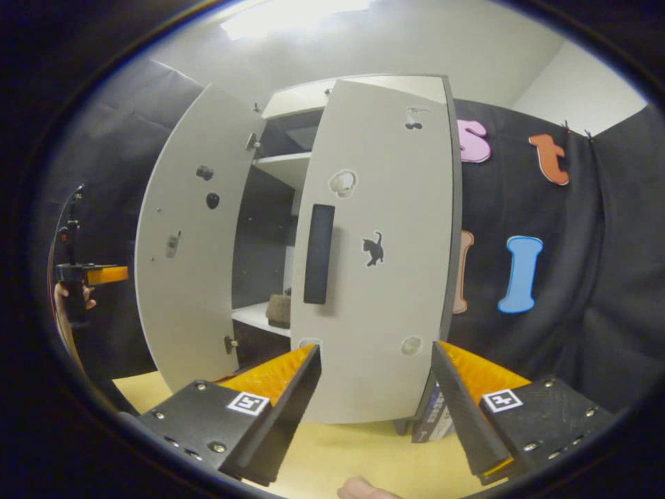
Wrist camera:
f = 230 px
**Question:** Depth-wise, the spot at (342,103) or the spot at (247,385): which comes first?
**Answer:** The spot at (247,385).

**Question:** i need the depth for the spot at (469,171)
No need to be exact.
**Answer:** 640 millimetres.

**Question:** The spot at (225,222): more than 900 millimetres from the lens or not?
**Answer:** No.

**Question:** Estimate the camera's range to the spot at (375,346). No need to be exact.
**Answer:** 333 millimetres.

